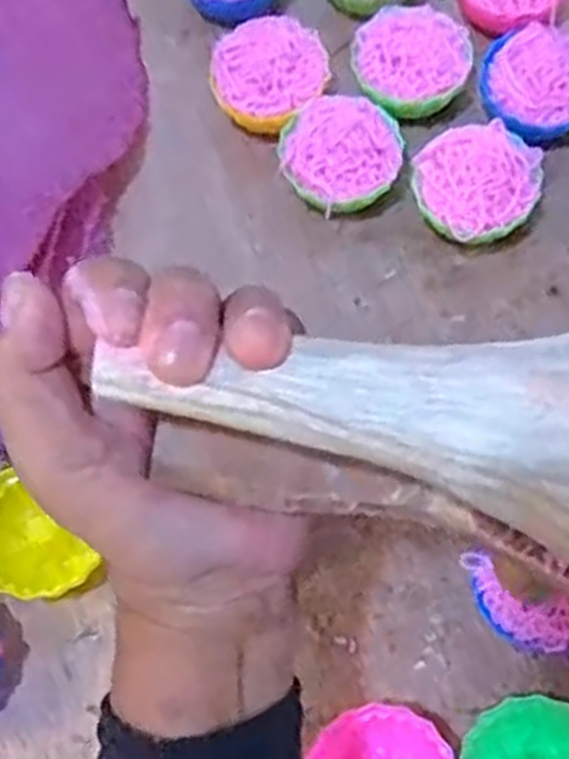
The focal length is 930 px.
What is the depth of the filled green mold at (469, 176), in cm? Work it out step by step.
Opposite edges: (410, 182), (543, 182)
Real span ≈ 6.7 cm
Apparent span = 543 - 410 = 133 px
Depth = focal length × real span / apparent span = 930 × 6.7 / 133 = 46.8 cm
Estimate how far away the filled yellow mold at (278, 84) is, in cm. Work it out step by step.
Opposite edges: (209, 76), (331, 76)
Real span ≈ 6.5 cm
Apparent span = 331 - 209 = 122 px
Depth = focal length × real span / apparent span = 930 × 6.5 / 122 = 49.5 cm
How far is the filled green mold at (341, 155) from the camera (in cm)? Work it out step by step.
Opposite edges: (277, 153), (403, 153)
Real span ≈ 6.4 cm
Apparent span = 403 - 277 = 126 px
Depth = focal length × real span / apparent span = 930 × 6.4 / 126 = 47.2 cm
